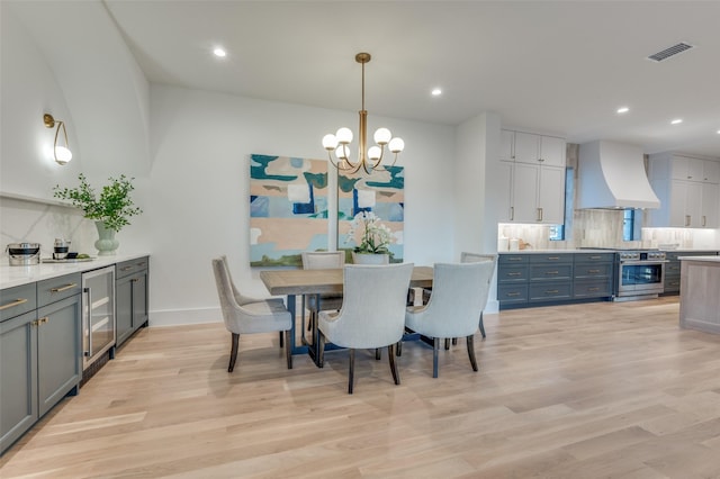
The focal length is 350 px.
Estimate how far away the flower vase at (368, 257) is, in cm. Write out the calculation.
Edge pixels: (352, 258), (389, 259)
Actual span: about 33.6 cm
Span in pixels = sqrt((389 - 352)^2 + (259 - 258)^2) = 37 px
Distance = focal length * actual span / span in pixels = 350 * 33.6 / 37 = 317.8 cm
